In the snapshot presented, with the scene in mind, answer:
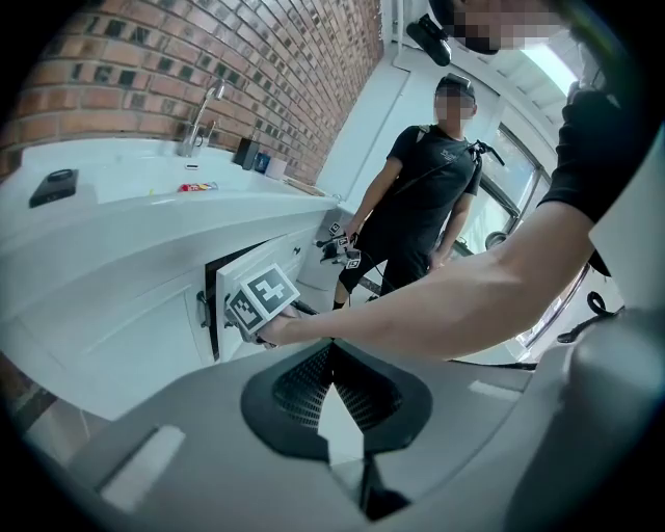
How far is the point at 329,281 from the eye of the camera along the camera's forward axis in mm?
1371

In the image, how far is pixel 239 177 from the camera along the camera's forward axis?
537mm

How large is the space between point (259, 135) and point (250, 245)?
0.689m

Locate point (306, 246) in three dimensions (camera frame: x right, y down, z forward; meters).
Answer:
(-0.136, -0.098, 0.805)

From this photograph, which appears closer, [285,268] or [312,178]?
[285,268]

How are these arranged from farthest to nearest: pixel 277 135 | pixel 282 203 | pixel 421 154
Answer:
pixel 277 135
pixel 421 154
pixel 282 203

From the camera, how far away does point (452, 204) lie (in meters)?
0.656

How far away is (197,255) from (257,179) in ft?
1.790

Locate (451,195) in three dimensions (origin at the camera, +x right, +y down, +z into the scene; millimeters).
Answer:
(581, -340, 621)

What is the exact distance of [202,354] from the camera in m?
0.347

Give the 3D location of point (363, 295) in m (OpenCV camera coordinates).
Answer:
(0.338, 0.329, 1.677)

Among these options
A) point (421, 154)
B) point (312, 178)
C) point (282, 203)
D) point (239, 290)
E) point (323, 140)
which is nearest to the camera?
point (239, 290)

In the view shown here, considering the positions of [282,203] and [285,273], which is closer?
[282,203]

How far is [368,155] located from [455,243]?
143.3 cm

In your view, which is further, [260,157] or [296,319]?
[260,157]

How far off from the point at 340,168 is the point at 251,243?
146.7 centimetres

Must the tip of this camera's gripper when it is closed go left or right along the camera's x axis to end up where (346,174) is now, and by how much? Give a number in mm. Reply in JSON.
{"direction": "right", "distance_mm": 137}

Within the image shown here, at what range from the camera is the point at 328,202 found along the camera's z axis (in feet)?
2.021

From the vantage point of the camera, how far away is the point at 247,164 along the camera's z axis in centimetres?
57.5

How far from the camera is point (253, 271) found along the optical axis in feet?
1.355

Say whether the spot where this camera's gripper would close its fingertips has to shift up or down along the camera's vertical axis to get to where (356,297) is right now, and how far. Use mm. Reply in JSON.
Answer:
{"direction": "down", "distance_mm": 284}

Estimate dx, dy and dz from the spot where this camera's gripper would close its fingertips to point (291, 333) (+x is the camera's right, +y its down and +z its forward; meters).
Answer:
(-0.063, 0.038, 0.090)

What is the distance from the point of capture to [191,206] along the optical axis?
0.133 meters

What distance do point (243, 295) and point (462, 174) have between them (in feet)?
3.117

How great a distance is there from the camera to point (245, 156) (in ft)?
1.766

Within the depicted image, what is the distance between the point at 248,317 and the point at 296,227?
0.400 m

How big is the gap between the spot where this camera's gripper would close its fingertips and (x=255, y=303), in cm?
13.7
